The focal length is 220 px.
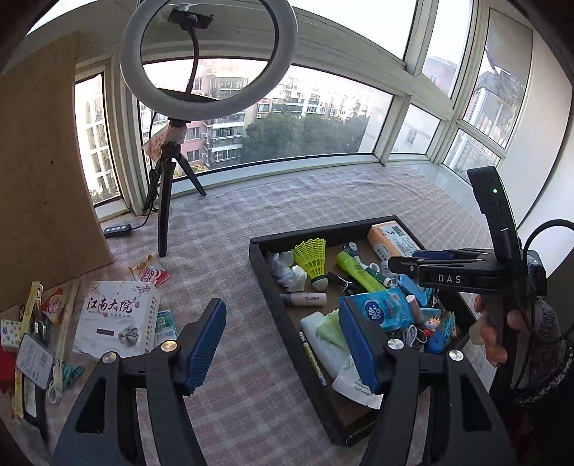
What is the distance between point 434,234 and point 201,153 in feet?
2.183

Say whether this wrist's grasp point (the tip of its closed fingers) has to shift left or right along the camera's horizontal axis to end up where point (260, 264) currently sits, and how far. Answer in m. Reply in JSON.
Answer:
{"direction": "left", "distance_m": 0.032}

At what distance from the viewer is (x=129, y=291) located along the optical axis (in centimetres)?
23.7

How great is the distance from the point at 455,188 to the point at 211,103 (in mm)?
1278

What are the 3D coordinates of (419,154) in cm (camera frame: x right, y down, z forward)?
(83.8, -54.7, 109.4)

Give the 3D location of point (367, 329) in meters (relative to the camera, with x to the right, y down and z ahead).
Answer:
(0.037, 0.039, 0.088)

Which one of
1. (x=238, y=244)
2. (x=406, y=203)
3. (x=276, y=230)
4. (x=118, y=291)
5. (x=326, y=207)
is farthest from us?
(x=406, y=203)

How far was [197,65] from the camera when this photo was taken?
0.210 metres

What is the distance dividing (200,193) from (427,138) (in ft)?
4.316

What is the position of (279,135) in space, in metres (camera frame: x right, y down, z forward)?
(-0.011, -0.290, 0.544)

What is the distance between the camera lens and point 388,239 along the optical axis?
0.395 m

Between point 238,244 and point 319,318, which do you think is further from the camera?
point 238,244

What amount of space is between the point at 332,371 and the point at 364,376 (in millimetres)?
195

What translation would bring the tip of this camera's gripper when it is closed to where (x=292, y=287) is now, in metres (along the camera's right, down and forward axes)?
(0.012, 0.028, 0.181)

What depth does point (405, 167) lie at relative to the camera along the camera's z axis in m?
0.891

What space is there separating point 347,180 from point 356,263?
0.370 meters

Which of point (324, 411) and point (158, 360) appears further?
point (324, 411)

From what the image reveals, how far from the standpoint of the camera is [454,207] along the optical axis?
0.728 m

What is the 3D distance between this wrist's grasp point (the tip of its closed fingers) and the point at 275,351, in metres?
0.176

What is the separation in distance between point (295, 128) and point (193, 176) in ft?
1.062

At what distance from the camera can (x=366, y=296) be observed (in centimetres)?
28.2

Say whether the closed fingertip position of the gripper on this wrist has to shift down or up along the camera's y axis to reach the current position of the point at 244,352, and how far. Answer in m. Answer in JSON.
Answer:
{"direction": "down", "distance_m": 0.108}

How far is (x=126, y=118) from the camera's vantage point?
0.259 meters

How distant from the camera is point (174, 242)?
0.362m

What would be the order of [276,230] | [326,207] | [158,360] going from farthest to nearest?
1. [326,207]
2. [276,230]
3. [158,360]

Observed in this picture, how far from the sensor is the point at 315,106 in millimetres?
529
